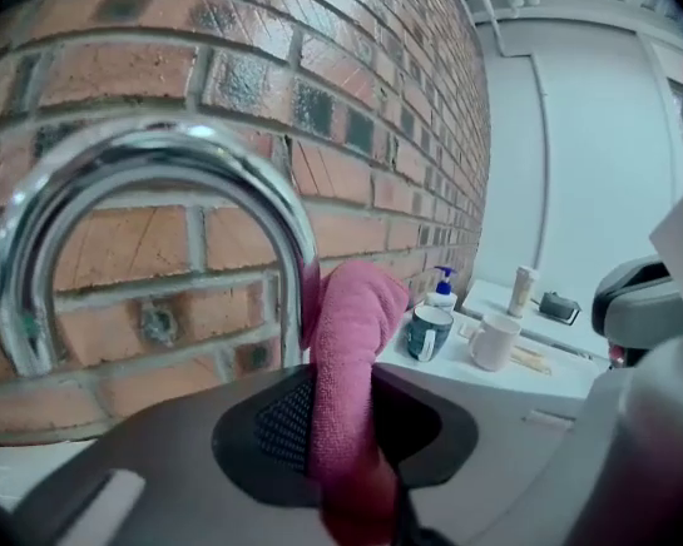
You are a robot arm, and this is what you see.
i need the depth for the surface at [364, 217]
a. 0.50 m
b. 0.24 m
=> b. 0.24 m
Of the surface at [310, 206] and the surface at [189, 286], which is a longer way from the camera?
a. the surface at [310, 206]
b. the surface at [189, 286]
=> a. the surface at [310, 206]
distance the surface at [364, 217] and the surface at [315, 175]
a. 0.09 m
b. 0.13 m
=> a. 0.09 m
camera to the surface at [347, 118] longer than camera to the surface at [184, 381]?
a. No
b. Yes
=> b. Yes
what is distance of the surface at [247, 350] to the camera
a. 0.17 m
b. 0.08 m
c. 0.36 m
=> a. 0.17 m
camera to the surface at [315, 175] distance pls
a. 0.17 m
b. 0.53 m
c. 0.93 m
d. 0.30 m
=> a. 0.17 m
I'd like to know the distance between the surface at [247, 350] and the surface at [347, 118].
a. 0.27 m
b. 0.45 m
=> a. 0.27 m
